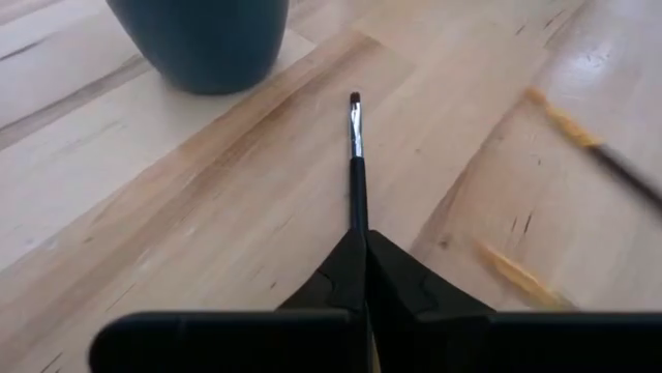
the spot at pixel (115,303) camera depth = 10.2 cm
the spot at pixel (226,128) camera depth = 13.5 cm
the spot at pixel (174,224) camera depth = 11.5 cm
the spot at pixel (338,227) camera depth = 11.9 cm
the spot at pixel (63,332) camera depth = 9.8 cm
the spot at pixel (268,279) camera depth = 10.9 cm
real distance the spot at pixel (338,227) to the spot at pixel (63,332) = 8.9 cm
